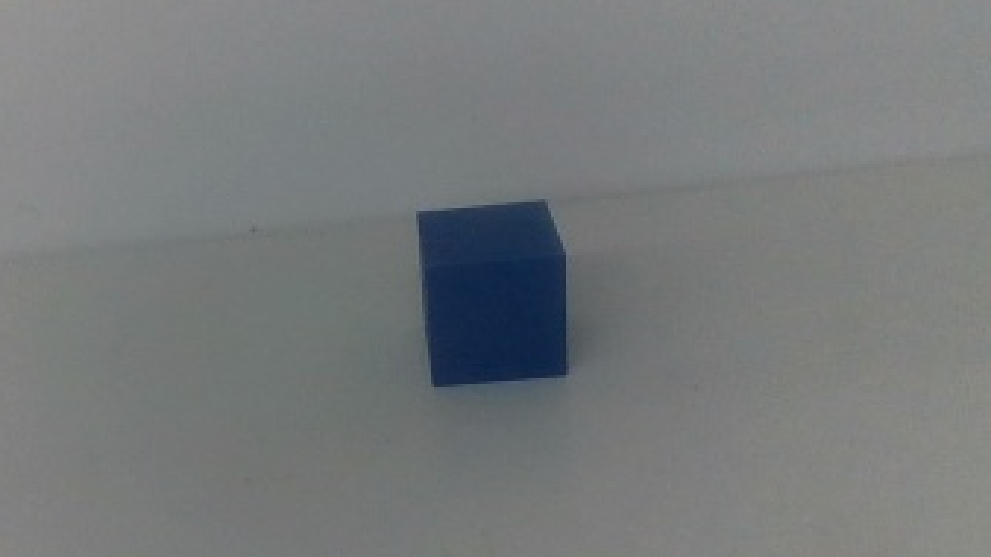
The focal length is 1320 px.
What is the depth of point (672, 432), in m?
0.47
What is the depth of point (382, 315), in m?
0.57
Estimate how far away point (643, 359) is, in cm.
51.7
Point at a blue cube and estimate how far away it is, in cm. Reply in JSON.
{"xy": [488, 244], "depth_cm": 49.2}
